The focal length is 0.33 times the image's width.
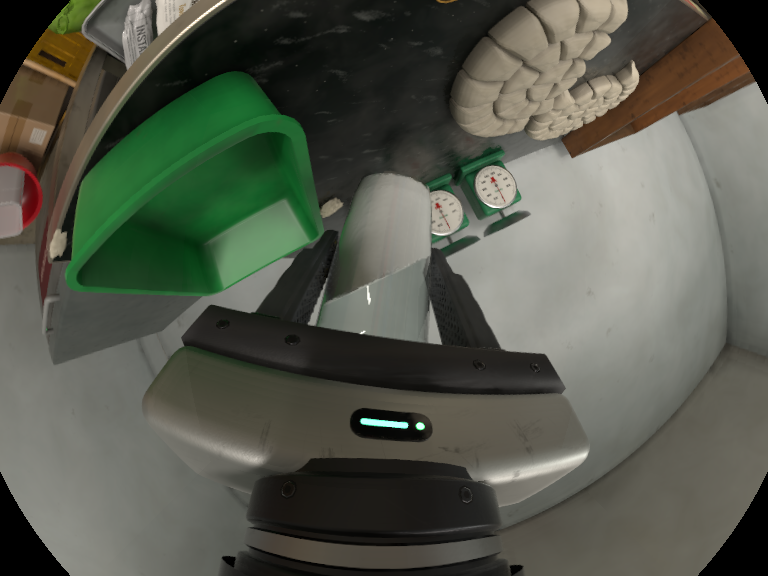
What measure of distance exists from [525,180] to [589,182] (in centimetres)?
31.8

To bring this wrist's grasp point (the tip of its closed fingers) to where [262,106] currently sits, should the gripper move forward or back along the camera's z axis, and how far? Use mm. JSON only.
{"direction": "back", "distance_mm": 111}

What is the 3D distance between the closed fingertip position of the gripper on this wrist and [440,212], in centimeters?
44.7

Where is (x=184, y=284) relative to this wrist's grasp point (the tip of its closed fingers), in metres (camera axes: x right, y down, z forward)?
(-0.217, 0.025, 0.016)

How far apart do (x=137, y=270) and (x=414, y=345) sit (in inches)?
9.05

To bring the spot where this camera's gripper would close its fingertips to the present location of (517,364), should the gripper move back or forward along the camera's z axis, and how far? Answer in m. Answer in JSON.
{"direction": "back", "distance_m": 0.128}

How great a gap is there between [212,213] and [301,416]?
286 mm

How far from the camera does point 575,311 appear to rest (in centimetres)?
79.3

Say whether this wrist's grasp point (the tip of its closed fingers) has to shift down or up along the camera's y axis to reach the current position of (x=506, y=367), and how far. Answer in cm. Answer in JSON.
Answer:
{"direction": "down", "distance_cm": 5.6}

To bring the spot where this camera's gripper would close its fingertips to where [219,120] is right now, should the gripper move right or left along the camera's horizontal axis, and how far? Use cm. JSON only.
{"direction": "left", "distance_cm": 7.8}

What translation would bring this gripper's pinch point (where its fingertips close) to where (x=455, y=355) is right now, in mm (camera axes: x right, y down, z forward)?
(24, 51, -128)

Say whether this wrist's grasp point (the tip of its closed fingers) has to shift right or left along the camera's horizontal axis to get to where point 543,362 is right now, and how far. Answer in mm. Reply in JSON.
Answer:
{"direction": "right", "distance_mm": 62}

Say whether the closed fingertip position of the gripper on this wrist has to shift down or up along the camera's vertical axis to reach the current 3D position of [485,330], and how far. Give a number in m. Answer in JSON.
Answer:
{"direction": "down", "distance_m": 0.049}

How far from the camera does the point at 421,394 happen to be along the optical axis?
0.06m

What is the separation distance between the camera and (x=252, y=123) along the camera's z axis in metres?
0.09

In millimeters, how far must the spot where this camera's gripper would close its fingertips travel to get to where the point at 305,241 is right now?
157

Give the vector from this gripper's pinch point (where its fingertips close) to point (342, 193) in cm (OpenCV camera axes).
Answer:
(-7.0, -13.3, 20.9)

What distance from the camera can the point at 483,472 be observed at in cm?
4.4

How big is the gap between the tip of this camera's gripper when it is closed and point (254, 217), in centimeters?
20.8

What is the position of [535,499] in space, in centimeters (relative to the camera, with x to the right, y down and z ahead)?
(83.0, 115.9, 88.8)
